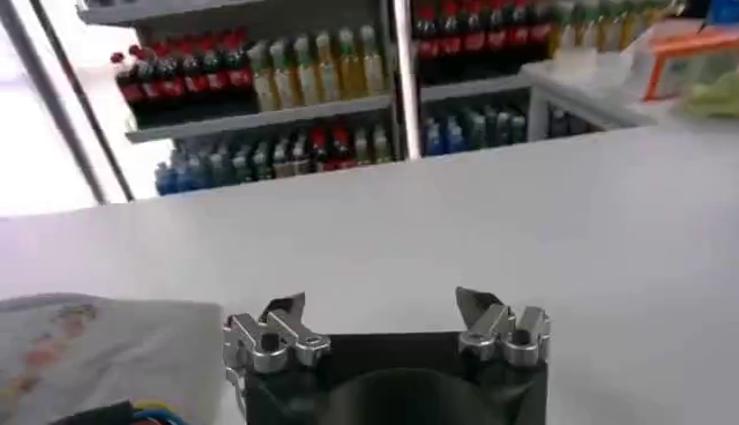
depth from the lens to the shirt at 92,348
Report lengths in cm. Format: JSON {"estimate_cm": 28.8}
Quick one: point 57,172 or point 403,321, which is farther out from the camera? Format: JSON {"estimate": "point 57,172"}
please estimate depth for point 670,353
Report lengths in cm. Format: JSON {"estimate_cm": 26.4}
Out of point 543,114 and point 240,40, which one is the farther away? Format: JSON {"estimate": "point 240,40"}
